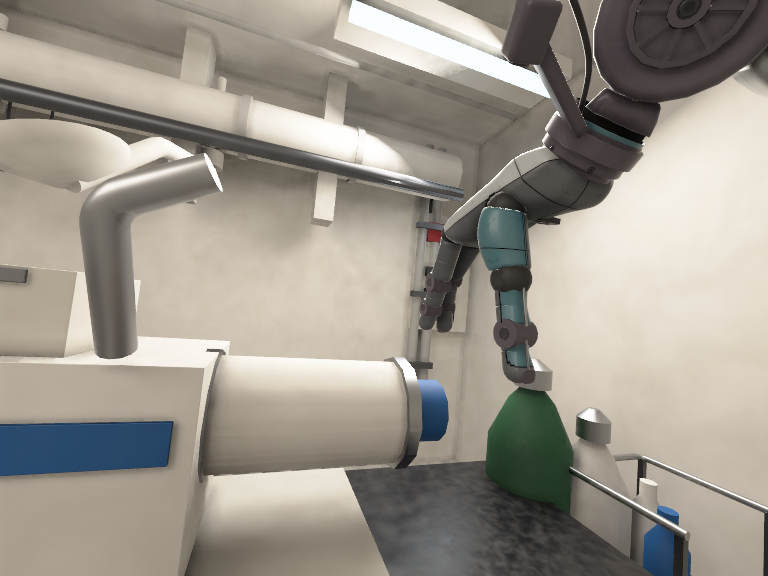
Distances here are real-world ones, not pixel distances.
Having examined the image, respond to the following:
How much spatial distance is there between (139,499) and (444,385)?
314.6 cm

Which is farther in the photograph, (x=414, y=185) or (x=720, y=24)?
(x=414, y=185)

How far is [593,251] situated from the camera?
88.03 inches

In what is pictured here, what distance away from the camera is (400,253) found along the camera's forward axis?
3.356 meters

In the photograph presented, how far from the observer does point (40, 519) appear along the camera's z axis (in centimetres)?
54.5

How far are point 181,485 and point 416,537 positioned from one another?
70.3 cm

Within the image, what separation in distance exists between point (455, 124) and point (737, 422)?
3055mm

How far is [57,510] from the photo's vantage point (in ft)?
1.814

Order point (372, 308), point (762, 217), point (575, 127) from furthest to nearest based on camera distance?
point (372, 308) → point (762, 217) → point (575, 127)

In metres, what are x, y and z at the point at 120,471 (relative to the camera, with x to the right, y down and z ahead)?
(-0.468, 0.326, 0.583)

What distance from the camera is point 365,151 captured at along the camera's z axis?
273.2 centimetres

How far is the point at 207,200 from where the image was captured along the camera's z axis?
279.1 centimetres

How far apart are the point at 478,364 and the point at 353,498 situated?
2518 mm

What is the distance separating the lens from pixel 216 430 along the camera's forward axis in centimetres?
69.8

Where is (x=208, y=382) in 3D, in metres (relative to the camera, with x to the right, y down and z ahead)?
(-0.374, 0.201, 0.698)

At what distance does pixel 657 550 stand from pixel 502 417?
1.943ft

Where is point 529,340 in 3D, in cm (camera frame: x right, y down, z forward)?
(10.8, 3.9, 24.4)

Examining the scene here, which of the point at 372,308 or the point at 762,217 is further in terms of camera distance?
the point at 372,308

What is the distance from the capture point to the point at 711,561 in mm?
1505

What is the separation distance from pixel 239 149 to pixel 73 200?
136.1 cm

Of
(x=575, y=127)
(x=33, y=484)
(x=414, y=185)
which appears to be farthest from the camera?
(x=414, y=185)

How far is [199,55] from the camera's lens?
2.427m

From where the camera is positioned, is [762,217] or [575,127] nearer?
[575,127]
